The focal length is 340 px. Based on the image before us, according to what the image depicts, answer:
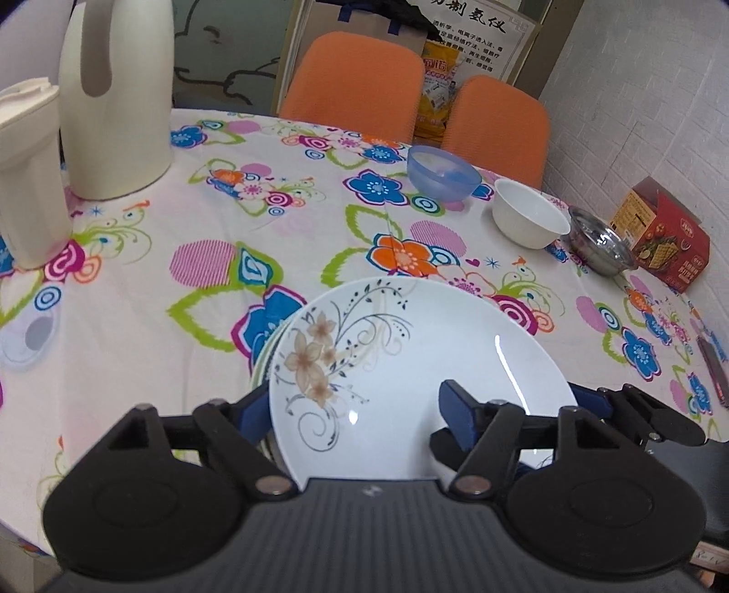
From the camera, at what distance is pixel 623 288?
43.5cm

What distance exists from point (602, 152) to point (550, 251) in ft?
2.576

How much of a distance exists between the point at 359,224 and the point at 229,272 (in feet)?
0.459

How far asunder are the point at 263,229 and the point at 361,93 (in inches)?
28.23

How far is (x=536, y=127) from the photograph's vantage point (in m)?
0.905

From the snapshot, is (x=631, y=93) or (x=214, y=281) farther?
(x=631, y=93)

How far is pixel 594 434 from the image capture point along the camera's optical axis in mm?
75

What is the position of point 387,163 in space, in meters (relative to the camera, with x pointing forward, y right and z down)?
(0.446, 0.015, -0.194)

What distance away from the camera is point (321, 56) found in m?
0.735

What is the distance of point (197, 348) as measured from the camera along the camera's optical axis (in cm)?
19.1

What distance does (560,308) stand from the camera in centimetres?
33.8

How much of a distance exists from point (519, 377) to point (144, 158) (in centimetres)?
37.0

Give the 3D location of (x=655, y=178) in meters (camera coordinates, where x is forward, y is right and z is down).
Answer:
(0.648, 0.765, -0.343)

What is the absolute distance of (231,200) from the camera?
29.8cm

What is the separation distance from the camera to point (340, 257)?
0.287 m

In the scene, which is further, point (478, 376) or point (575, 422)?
point (478, 376)

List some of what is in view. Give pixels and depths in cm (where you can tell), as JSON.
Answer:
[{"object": "phone", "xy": [713, 370]}, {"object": "blue bowl", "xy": [442, 178], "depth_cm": 36.7}, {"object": "cream thermos jug", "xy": [113, 91]}, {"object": "red box", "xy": [661, 242], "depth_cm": 48.8}, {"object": "white bowl", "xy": [529, 219]}, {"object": "lidded cream tumbler", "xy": [27, 174]}]

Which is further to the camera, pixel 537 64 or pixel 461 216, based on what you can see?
pixel 537 64
